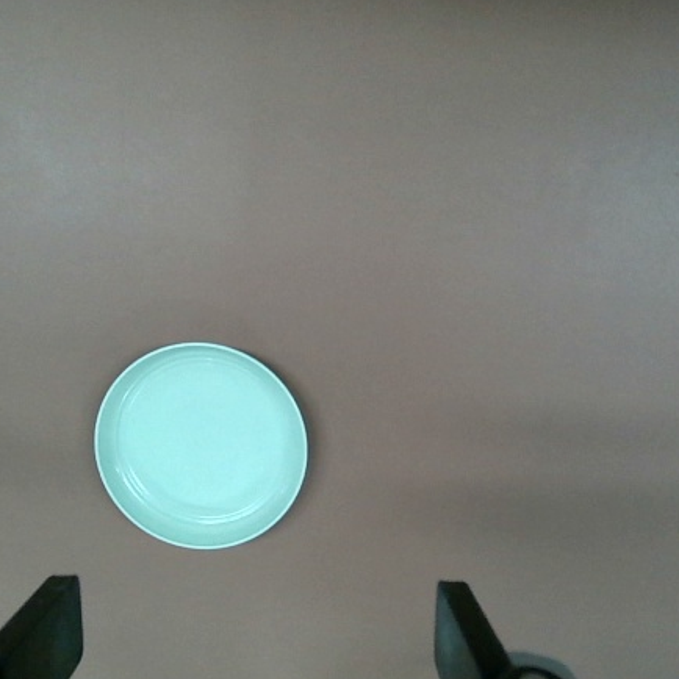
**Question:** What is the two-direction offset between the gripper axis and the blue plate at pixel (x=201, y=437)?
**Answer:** 8.4 cm to the left, then 4.9 cm down

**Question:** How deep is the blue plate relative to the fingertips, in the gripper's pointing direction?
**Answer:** 41.3 cm

